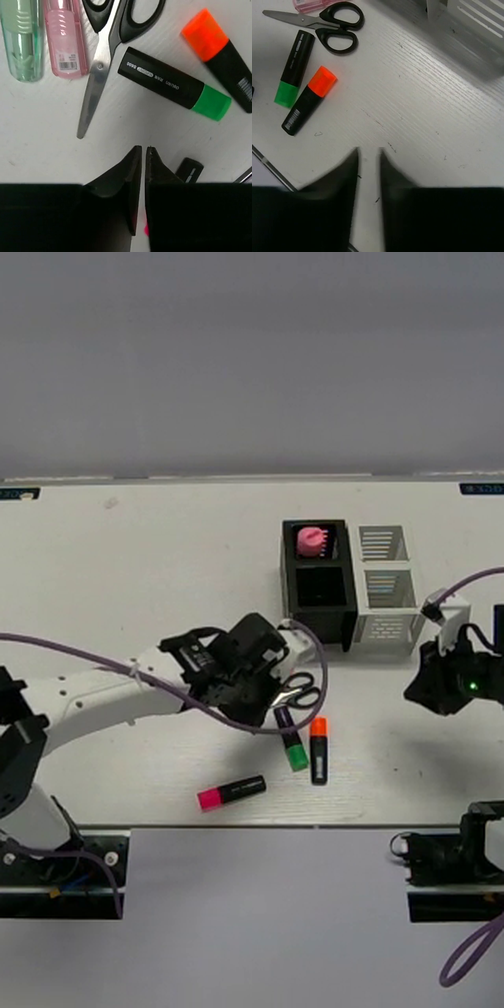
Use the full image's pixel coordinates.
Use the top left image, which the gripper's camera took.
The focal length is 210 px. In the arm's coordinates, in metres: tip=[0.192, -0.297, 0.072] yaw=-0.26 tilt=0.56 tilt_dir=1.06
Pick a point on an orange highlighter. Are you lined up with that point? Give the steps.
Orange highlighter: pixel (226, 60)
Where the gripper would land: (137, 125)
Offset right in the picture ≈ 0.075 m
Offset up in the picture ≈ 0.061 m
Picture right, in the arm's axes = (cos(yaw), sin(yaw)) = (cos(-0.26), sin(-0.26)) = (0.966, -0.257)
Picture up, in the arm's axes = (-sin(yaw), cos(yaw)) = (0.257, 0.966)
Move = offset right × picture right + offset up × picture up = 0.075 × (0.966, -0.257) + 0.061 × (0.257, 0.966) = (0.088, 0.040) m
Goal = tip + move = (0.192, -0.297) + (0.088, 0.040) = (0.280, -0.257) m
Length of the move = √(0.088² + 0.040²) = 0.097 m
Lined up (within 0.02 m)? 0.097 ≥ 0.02, so no
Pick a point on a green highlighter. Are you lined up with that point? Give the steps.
Green highlighter: pixel (174, 87)
Where the gripper would land: (137, 125)
Offset right in the picture ≈ 0.031 m
Offset up in the picture ≈ 0.040 m
Picture right, in the arm's axes = (cos(yaw), sin(yaw)) = (cos(-0.26), sin(-0.26)) = (0.966, -0.257)
Picture up, in the arm's axes = (-sin(yaw), cos(yaw)) = (0.257, 0.966)
Move = offset right × picture right + offset up × picture up = 0.031 × (0.966, -0.257) + 0.040 × (0.257, 0.966) = (0.040, 0.031) m
Goal = tip + move = (0.192, -0.297) + (0.040, 0.031) = (0.232, -0.266) m
Length of the move = √(0.040² + 0.031²) = 0.051 m
Lined up (within 0.02 m)? 0.051 ≥ 0.02, so no
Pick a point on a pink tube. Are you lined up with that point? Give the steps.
Pink tube: pixel (65, 37)
Where the gripper would land: (137, 125)
Offset right in the picture ≈ -0.054 m
Offset up in the picture ≈ 0.079 m
Picture right, in the arm's axes = (cos(yaw), sin(yaw)) = (cos(-0.26), sin(-0.26)) = (0.966, -0.257)
Picture up, in the arm's axes = (-sin(yaw), cos(yaw)) = (0.257, 0.966)
Move = offset right × picture right + offset up × picture up = -0.054 × (0.966, -0.257) + 0.079 × (0.257, 0.966) = (-0.032, 0.090) m
Goal = tip + move = (0.192, -0.297) + (-0.032, 0.090) = (0.160, -0.207) m
Length of the move = √((-0.032)² + 0.090²) = 0.096 m
Lined up (within 0.02 m)? 0.096 ≥ 0.02, so no
